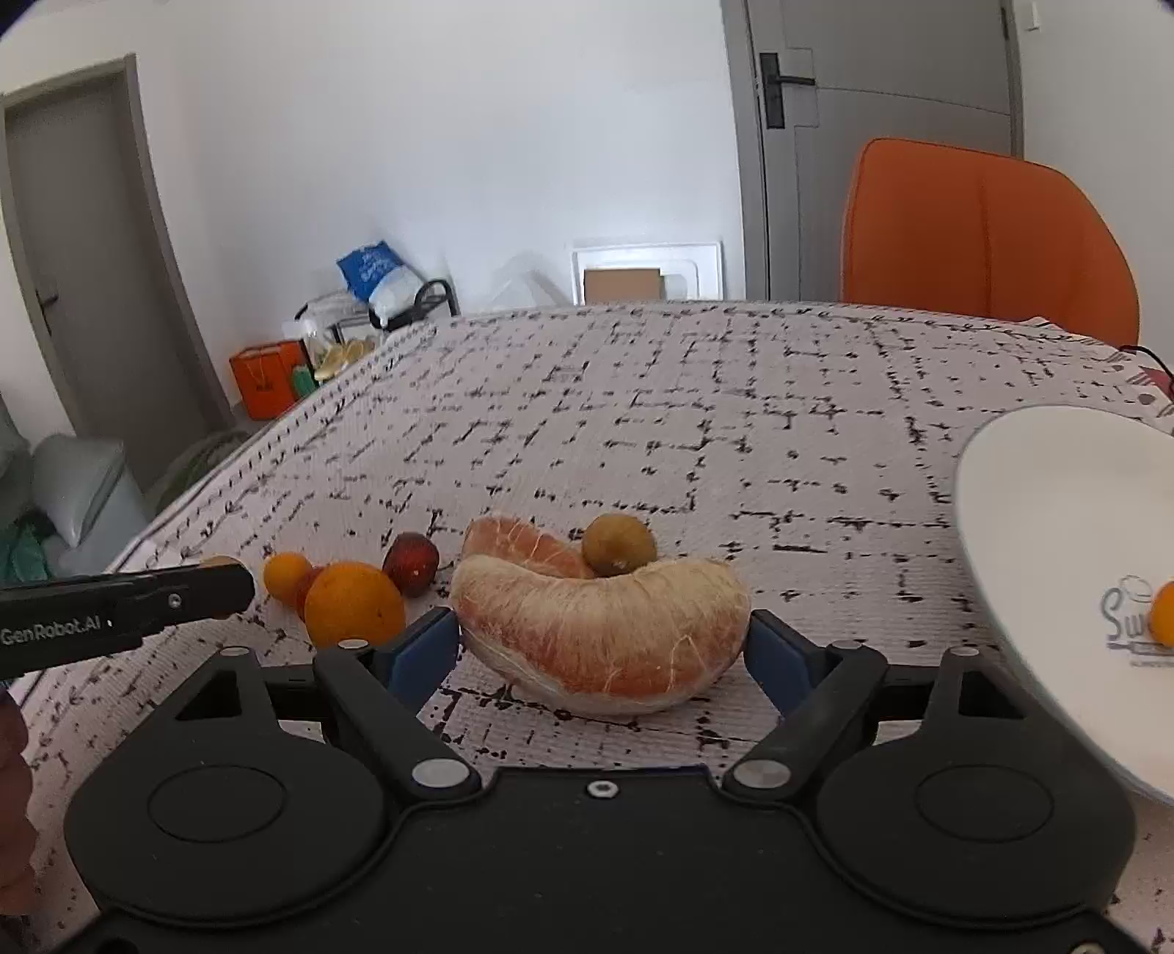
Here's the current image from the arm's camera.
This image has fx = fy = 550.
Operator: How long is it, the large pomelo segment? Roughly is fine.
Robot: The object referred to as the large pomelo segment is roughly 67mm long.
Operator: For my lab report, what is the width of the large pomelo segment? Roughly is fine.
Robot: The estimated width of the large pomelo segment is 32mm.
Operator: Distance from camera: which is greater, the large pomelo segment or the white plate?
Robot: Between the large pomelo segment and the white plate, the one lying at greater depth is the white plate.
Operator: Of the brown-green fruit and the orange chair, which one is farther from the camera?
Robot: Between the orange chair and the brown-green fruit, the object deeper in the scene is the orange chair.
